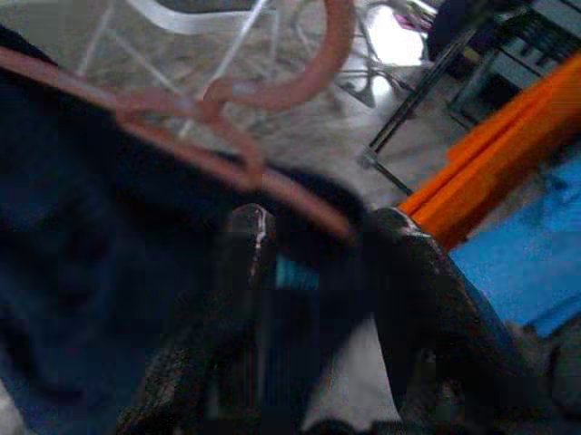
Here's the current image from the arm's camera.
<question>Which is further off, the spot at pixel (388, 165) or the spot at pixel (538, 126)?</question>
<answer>The spot at pixel (388, 165)</answer>
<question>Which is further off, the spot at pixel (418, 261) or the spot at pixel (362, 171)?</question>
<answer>The spot at pixel (362, 171)</answer>
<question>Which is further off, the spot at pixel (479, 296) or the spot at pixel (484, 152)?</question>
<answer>The spot at pixel (484, 152)</answer>
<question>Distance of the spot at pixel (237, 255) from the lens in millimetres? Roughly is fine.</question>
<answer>70 millimetres</answer>
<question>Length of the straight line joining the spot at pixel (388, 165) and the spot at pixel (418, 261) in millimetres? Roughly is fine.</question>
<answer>1178 millimetres</answer>
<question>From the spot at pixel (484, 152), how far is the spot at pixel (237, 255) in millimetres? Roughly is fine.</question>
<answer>636 millimetres</answer>
